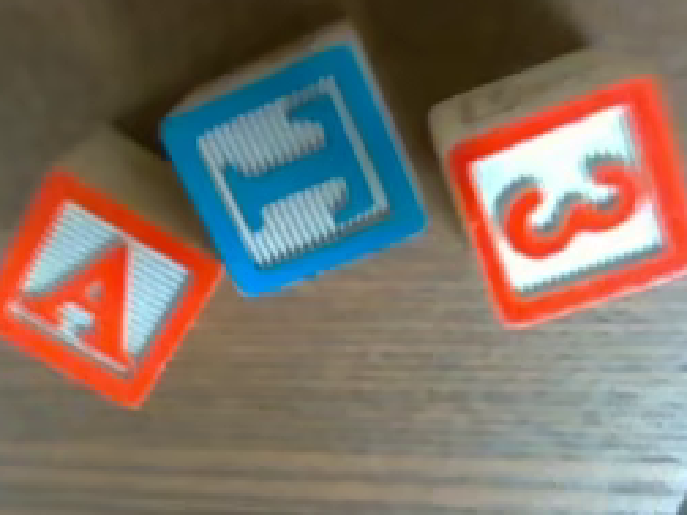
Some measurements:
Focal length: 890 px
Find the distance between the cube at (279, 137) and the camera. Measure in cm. It's 12.8 centimeters away.
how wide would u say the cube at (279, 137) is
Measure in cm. That'd be about 3.1 centimeters.
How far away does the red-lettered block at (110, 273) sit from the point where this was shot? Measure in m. 0.137 meters or so.
